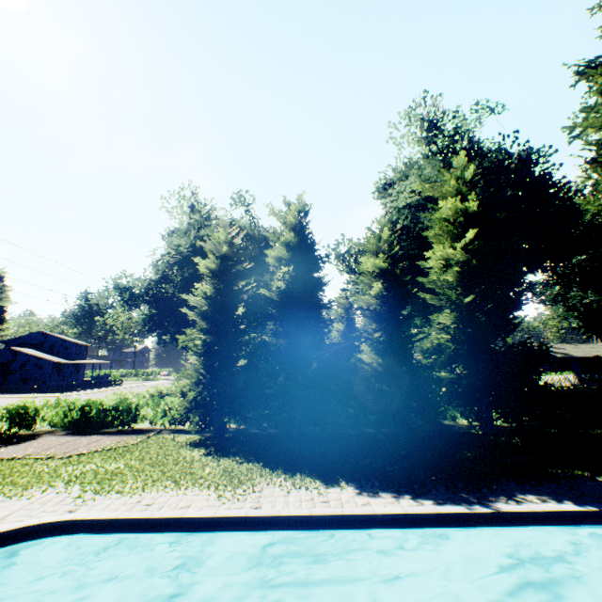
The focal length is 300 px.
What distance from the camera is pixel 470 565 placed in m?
7.68

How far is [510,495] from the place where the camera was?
8.88 m

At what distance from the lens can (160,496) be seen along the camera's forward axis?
9047 mm

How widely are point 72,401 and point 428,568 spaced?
20.4m

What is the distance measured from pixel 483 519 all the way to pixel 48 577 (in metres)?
11.1

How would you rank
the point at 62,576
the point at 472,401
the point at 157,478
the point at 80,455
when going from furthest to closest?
the point at 472,401 > the point at 80,455 > the point at 157,478 > the point at 62,576

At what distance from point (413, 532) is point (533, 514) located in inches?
128

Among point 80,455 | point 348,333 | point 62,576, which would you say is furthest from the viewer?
point 348,333

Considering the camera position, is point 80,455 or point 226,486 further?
point 80,455

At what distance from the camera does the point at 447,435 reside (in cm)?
1598

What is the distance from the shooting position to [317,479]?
10.2 meters

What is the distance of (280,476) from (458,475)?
20.0 ft

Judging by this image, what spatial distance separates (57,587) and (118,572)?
4.76ft

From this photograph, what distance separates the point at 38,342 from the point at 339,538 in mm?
69294

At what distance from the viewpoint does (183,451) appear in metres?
13.3

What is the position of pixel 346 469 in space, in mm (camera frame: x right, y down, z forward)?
(1671, 6183, 11023)

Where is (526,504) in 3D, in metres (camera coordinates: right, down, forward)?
(6.21, 5.61, 8.30)

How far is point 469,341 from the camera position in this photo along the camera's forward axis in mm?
16016

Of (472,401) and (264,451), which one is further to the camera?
(472,401)

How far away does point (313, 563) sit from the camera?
25.1 feet

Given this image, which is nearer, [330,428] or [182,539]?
[182,539]

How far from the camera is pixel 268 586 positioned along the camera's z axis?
24.7ft

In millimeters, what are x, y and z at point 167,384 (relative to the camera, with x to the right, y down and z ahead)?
(-25868, 16179, 58500)
